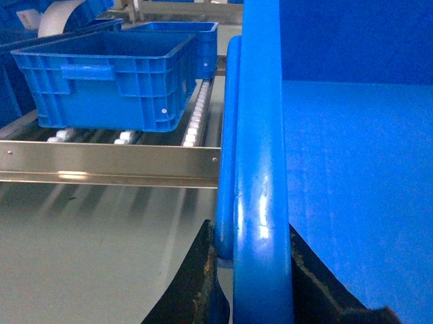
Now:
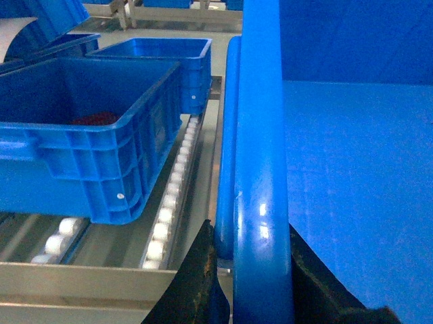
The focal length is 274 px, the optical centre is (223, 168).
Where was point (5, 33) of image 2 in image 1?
[62, 12]
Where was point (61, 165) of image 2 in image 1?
[127, 86]
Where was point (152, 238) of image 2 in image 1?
[184, 142]
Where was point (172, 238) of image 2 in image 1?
[197, 143]
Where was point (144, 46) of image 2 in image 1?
[160, 29]
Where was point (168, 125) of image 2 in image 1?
[189, 79]
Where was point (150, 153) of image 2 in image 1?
[179, 91]
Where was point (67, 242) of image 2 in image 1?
[127, 145]
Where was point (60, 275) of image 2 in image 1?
[128, 155]
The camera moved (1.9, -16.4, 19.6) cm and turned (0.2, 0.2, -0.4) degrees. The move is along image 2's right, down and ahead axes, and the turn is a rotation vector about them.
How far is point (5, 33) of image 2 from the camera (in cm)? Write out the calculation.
Same point in image 1: (62, 12)
Lens distortion: small
Corrected for the turn = (62, 12) rotated by (-0.2, -0.2, 0.4) degrees = (62, 12)
Shift in x = 62 - 5 = 57 px
Pixels from centre = 62 - 223 = -161 px
Depth = (focal length × move right - pixels from centre × move ahead) / shift = (274 × 1.9 - (-161) × 19.6) / 57 = (520.6 - (-3155.6)) / 57 = 3676.2 / 57 = 64.5 cm
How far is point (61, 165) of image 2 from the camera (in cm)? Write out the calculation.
Same point in image 1: (127, 86)
Lens distortion: small
Corrected for the turn = (127, 86) rotated by (-0.2, -0.2, 0.4) degrees = (127, 86)
Shift in y = 86 - 165 = -79 px
Pixels from centre = 86 - 168 = -82 px
Depth = (focal length × move down - pixels from centre × move ahead) / shift = (274 × (-16.4) - (-82) × 19.6) / (-79) = (-4493.6 - (-1607.2)) / (-79) = -2886.4 / (-79) = 36.5 cm
